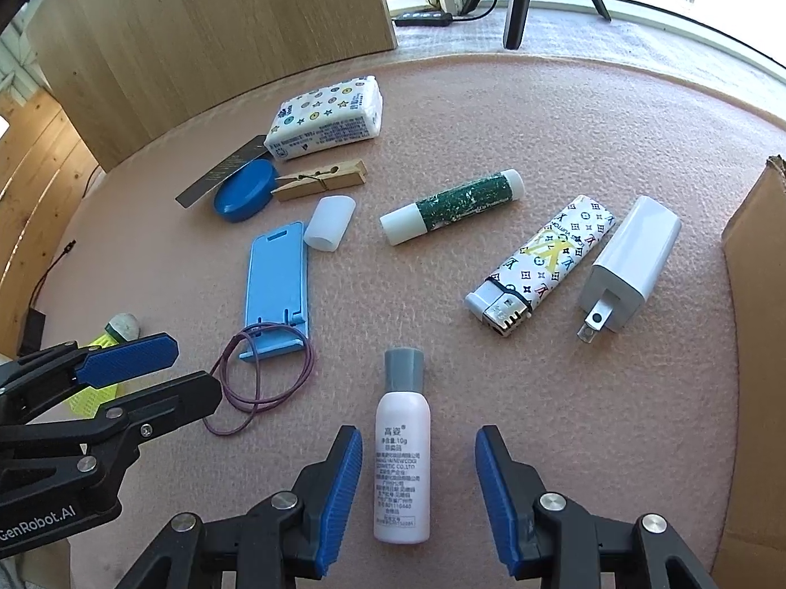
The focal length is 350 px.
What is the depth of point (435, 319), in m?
0.149
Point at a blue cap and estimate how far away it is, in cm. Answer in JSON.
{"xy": [244, 194], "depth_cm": 19.1}
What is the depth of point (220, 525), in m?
0.067
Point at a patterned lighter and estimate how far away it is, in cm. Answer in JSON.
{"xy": [511, 293], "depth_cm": 13.4}
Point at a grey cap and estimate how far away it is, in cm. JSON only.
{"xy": [404, 364], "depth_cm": 13.1}
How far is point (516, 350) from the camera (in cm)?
13.7
